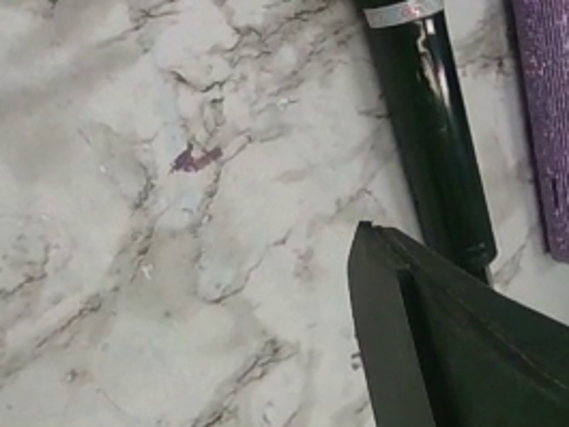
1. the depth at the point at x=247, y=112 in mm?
That's 371 millimetres.
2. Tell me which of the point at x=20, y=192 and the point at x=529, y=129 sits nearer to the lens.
Looks like the point at x=20, y=192.
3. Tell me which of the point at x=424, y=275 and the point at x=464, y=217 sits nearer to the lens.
The point at x=424, y=275 is closer to the camera.
